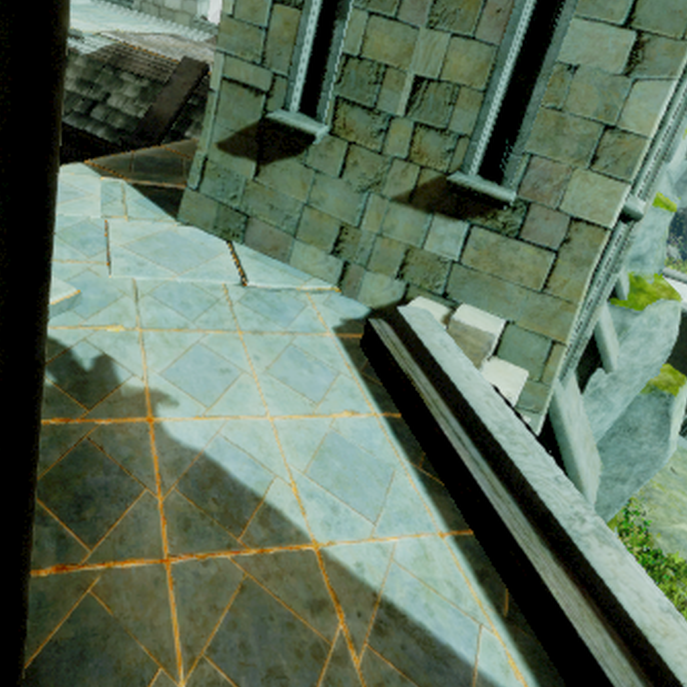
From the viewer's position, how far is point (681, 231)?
178 ft

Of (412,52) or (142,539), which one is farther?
(412,52)

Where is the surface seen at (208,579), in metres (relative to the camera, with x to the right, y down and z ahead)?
(-0.61, 1.01, 3.06)

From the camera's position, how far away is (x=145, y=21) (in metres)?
17.1

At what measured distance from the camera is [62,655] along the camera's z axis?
262 centimetres

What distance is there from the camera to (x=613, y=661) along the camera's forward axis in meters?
2.98

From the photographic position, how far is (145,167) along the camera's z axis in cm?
742

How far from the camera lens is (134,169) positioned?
7.29m

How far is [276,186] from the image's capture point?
18.3 ft

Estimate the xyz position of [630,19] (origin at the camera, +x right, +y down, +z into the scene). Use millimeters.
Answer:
(1832, -2093, 4064)

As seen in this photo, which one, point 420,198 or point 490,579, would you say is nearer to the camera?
point 490,579

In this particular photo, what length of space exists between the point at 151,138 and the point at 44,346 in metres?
12.6

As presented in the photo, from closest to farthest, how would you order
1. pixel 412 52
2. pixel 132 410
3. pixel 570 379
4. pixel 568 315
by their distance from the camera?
1. pixel 132 410
2. pixel 412 52
3. pixel 568 315
4. pixel 570 379

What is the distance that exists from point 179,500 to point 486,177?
10.4 ft

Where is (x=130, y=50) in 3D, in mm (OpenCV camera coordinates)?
(-4840, -6671, 13864)

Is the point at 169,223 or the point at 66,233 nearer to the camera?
the point at 66,233

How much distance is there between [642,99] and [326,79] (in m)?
2.29

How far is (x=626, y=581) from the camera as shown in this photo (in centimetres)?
321

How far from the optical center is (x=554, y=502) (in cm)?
353

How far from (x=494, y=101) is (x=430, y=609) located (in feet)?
10.8

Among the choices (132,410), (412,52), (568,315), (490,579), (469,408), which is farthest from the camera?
(568,315)

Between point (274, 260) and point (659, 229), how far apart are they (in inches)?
415

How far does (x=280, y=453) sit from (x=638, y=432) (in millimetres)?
13843
